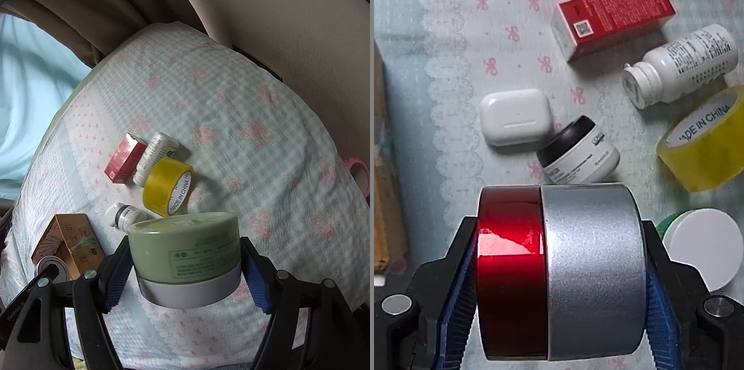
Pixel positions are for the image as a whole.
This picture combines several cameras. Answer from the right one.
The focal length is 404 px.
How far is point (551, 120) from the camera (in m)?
0.332
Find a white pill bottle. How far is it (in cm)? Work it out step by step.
Location: (680, 65)
Opposite edges: (668, 42), (692, 92)
Size in the image = sqrt((692 - 668)^2 + (92 - 42)^2) = 55 px
Physical size ≈ 4.9 cm
Distance from the camera = focal length * physical size / size in the image = 404 * 4.9 / 55 = 36.0 cm
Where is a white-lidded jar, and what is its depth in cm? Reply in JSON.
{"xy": [703, 247], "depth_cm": 29.7}
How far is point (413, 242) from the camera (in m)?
0.301
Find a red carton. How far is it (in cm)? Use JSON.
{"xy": [613, 14], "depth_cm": 33.5}
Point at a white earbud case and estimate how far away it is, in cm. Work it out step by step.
Location: (514, 116)
Opposite edges: (479, 122), (552, 114)
Size in the image = sqrt((552 - 479)^2 + (122 - 114)^2) = 73 px
Physical size ≈ 6.0 cm
Distance from the camera = focal length * physical size / size in the image = 404 * 6.0 / 73 = 33.2 cm
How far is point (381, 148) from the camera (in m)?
0.248
